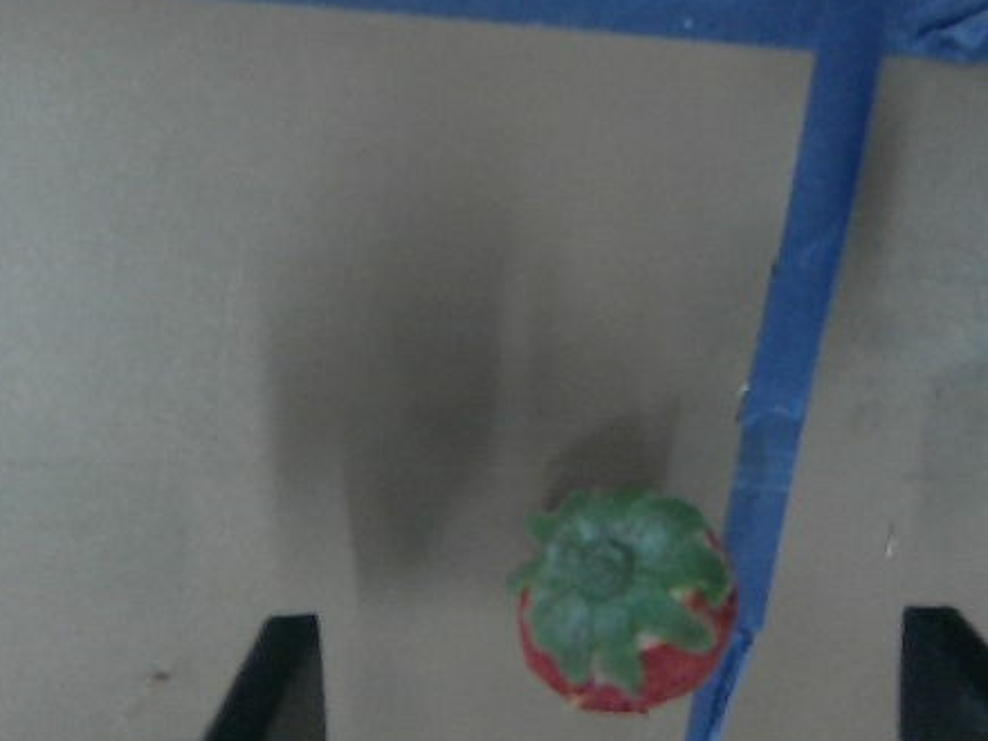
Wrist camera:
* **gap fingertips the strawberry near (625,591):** 0.022 meters
